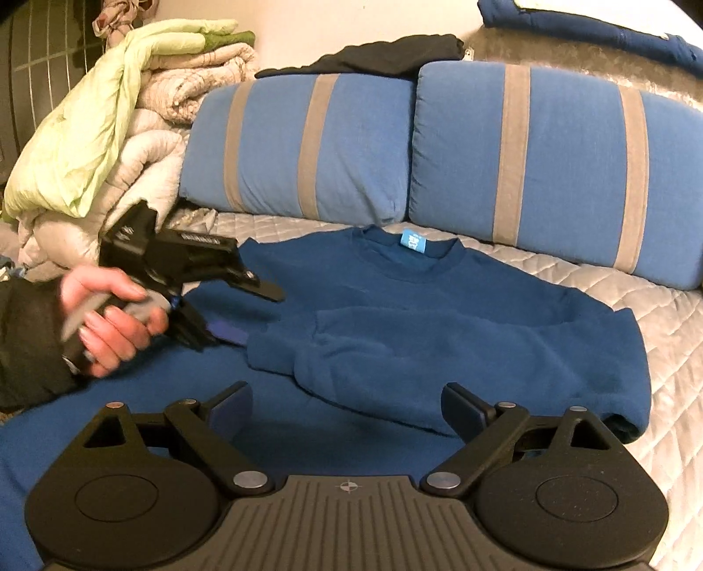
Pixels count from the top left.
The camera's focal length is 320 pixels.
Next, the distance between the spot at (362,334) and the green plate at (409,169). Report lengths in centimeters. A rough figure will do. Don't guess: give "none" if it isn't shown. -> none
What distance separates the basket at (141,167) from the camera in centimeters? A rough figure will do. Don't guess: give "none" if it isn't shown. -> none
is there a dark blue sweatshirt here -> yes
